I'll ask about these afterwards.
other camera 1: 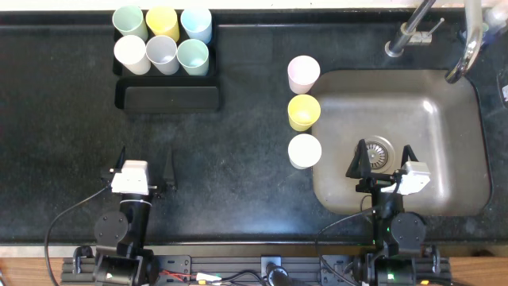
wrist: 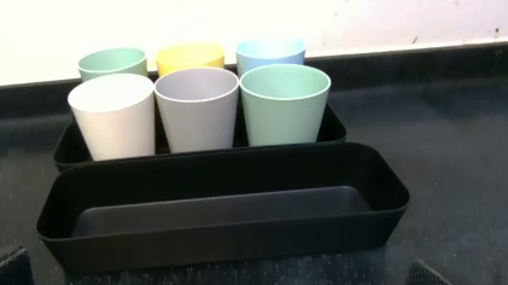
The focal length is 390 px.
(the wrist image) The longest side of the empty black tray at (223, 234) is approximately 264mm.
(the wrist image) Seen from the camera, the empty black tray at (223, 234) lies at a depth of 266mm.
